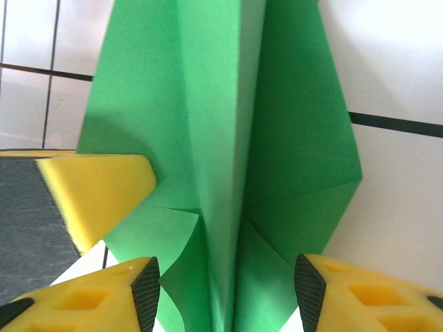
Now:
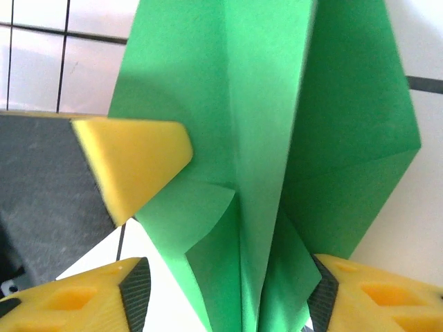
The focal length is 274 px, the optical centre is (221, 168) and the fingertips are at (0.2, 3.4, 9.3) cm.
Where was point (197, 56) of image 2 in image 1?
[157, 94]
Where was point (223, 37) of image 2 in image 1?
[181, 76]
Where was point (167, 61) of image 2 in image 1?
[129, 100]
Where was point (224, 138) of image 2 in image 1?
[186, 168]
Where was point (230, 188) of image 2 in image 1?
[194, 213]
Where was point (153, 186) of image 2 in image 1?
[117, 215]
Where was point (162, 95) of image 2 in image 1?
[125, 131]
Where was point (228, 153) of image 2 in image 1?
[190, 181]
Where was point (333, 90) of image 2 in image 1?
[284, 127]
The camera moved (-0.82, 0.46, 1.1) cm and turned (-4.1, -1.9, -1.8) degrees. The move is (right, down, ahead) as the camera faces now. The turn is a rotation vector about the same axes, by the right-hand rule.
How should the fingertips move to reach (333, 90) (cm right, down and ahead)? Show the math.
Same point in image 1: (284, 127)
Lens distortion: small
Without the rotation = (284, 127) rotated by (4.1, 1.9, 1.8) degrees = (296, 108)
Shift in x = 296 - 333 = -37 px
Pixels from centre = 296 - 221 = 75 px
Depth = (focal length · move right - pixels from centre · move ahead) / shift = (274 · (-0.82) - 75 · 1.1) / (-37) = (-224.68 - 82.5) / (-37) = -307.18 / (-37) = 8.3 cm
Right of the camera = (x - centre x) · depth / focal length = (333 - 221) · 8.3 / 274 = 3.4 cm
Down from the camera = (y - centre y) · depth / focal length = (90 - 168) · 8.3 / 274 = -2.4 cm
Offset = (right, down, depth) - fingertips = (3.4, -2.4, 8.3) - (0.2, 3.4, 9.3) = (3.2, -5.8, -1.0) cm
If I closed now, would that point be between the fingertips? no
